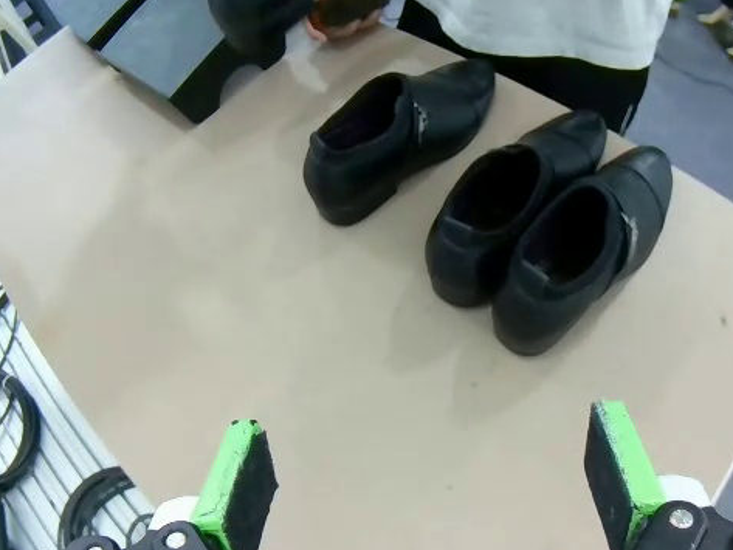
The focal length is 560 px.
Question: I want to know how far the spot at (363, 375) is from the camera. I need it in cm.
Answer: 47.5 cm

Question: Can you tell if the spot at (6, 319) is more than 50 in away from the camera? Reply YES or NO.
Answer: NO

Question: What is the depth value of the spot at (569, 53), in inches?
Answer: 26.1 in

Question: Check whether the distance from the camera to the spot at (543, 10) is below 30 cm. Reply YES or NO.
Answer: NO

